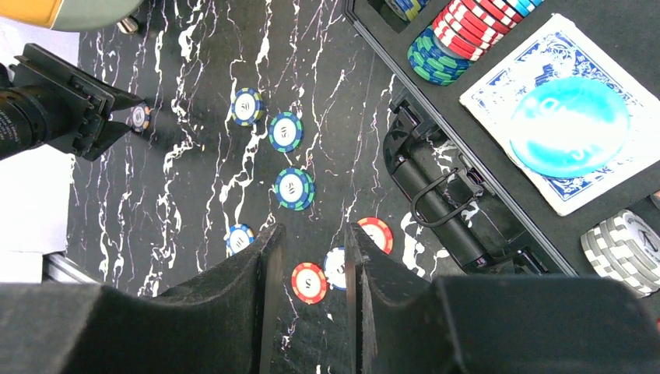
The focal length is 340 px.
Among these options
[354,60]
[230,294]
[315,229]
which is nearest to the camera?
[230,294]

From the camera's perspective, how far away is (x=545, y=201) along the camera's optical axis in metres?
0.19

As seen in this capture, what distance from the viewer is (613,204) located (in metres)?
0.17

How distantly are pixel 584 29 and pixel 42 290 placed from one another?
0.24 metres

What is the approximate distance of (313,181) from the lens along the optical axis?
32.6 centimetres

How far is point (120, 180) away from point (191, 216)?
15.8 centimetres

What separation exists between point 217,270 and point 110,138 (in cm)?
42.6

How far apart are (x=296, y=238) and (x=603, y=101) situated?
25.9 cm

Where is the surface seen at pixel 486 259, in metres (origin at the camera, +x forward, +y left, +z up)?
(0.234, -0.109, -0.048)

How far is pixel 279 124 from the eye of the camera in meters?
0.34

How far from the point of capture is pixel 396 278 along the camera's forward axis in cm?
8.4

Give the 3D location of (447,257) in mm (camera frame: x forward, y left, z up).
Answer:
(268, -93, -53)

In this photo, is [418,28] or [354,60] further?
[354,60]

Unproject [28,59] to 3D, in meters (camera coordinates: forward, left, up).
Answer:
(0.344, 0.311, 0.135)

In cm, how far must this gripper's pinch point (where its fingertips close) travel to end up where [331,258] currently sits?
17.3

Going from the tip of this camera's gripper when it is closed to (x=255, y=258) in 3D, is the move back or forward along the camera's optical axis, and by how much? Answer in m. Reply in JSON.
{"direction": "back", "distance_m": 0.049}

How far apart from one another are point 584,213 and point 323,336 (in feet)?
0.80

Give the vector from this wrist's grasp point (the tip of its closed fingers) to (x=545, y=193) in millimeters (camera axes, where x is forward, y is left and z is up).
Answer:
(37, -127, 16)

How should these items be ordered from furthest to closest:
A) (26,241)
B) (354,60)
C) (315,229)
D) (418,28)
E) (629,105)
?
(26,241)
(315,229)
(354,60)
(418,28)
(629,105)

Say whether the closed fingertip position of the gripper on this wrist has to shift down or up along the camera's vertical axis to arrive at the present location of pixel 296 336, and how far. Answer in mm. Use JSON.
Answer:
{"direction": "down", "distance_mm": 130}

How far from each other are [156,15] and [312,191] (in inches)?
12.90

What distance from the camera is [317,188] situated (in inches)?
12.79

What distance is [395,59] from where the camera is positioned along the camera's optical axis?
23.1 centimetres

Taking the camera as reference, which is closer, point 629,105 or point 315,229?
point 629,105

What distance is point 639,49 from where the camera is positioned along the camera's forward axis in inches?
6.63

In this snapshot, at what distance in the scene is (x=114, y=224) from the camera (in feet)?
1.62
